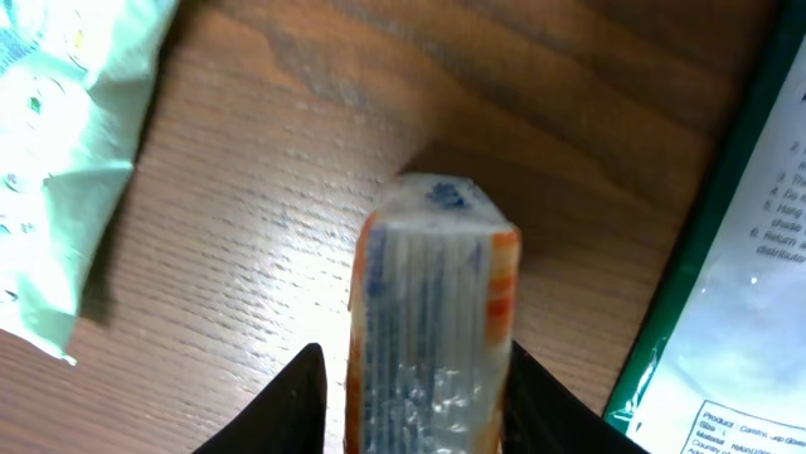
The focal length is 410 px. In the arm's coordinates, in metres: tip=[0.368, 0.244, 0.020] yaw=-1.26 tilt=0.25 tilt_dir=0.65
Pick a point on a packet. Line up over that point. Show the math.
Packet: at (437, 251)
Going straight down, the gripper lands at: (398, 375)
Error right in the picture: about 0.009 m
Error up in the picture: about 0.035 m
Picture right, in the arm's axes = (cos(yaw), sin(yaw)) = (cos(-1.26), sin(-1.26)) = (0.306, -0.952)
Picture up, in the arm's axes = (-sin(yaw), cos(yaw)) = (0.952, 0.306)
Move = error right * picture right + error up * picture up = 0.009 * (0.306, -0.952) + 0.035 * (0.952, 0.306) = (0.036, 0.002) m
Goal = tip + move = (0.368, 0.244) + (0.036, 0.002) = (0.404, 0.246) m
Distance to move = sqrt(0.036^2 + 0.002^2) = 0.036 m
Already lined up (within 0.02 m)? 0.036 >= 0.02, so no
